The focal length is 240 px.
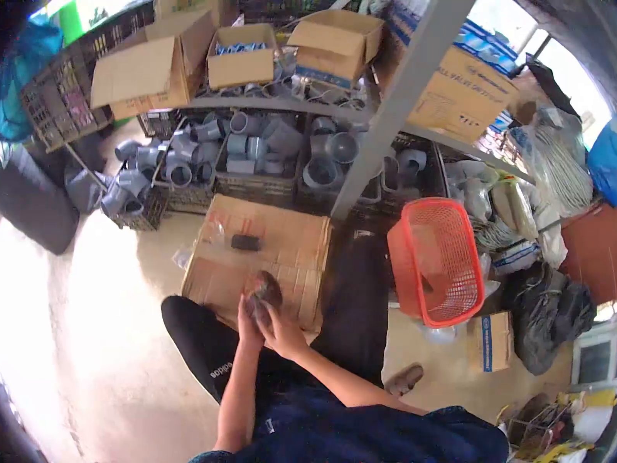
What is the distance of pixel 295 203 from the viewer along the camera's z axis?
0.94m

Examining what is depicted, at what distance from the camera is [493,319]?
91.2 cm

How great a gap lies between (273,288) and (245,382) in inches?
10.13

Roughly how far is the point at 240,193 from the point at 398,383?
1148 millimetres

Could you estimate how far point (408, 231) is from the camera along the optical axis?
2.497 ft

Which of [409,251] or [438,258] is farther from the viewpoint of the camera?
[438,258]

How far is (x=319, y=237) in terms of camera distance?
0.89 m

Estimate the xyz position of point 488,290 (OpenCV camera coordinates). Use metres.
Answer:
(0.901, 0.298, 0.928)

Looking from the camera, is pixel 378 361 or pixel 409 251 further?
pixel 378 361

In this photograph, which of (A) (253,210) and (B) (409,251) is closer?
(B) (409,251)

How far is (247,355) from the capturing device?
0.48 m

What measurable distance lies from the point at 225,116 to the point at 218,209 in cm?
46.6

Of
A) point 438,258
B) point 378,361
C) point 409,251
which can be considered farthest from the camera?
point 378,361

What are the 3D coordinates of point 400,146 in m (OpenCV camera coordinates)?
(0.496, -0.466, 1.174)

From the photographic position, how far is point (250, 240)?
2.839 feet

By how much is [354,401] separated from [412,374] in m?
0.73

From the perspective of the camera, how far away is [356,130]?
3.067 feet

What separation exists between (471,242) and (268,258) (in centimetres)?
78.1

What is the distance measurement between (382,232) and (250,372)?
831 millimetres

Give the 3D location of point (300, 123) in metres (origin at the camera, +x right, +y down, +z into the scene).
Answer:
(-0.041, -0.473, 0.970)

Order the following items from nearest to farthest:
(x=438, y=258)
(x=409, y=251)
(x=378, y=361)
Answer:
(x=409, y=251) → (x=438, y=258) → (x=378, y=361)

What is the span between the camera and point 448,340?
0.99 metres

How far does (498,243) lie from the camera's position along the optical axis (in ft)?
3.50
